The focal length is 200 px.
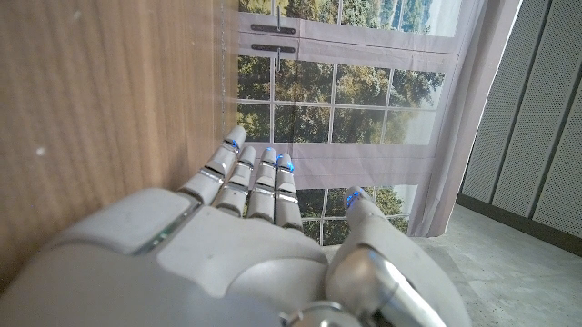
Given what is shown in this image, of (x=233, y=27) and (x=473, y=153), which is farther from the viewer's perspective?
(x=473, y=153)

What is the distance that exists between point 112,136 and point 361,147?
0.690 m

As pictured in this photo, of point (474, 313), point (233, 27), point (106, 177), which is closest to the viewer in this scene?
point (106, 177)

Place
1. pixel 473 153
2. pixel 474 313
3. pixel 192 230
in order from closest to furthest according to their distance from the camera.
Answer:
pixel 192 230 → pixel 474 313 → pixel 473 153

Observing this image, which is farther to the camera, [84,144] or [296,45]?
[296,45]

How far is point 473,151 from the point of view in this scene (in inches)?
51.88

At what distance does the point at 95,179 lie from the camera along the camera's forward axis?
8.0 centimetres

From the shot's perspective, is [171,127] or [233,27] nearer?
[171,127]

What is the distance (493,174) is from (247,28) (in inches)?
60.06

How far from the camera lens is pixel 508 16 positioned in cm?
63.2

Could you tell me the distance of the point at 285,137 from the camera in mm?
646

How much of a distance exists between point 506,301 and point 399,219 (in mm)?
350

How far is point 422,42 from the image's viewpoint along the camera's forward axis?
2.109ft

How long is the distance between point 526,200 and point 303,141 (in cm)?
129.7

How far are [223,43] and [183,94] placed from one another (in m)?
0.215

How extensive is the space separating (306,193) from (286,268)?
0.646 metres

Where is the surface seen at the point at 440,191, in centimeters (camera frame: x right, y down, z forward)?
(56.6, 7.4, 78.9)

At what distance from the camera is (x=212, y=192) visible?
4.20 inches

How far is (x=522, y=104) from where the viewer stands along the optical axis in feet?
3.576

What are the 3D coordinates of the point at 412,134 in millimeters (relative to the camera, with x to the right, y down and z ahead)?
(418, -117, 723)

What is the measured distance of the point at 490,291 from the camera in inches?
25.71

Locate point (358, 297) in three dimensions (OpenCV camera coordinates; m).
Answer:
(0.017, 0.031, 0.053)

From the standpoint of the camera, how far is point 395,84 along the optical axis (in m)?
0.665
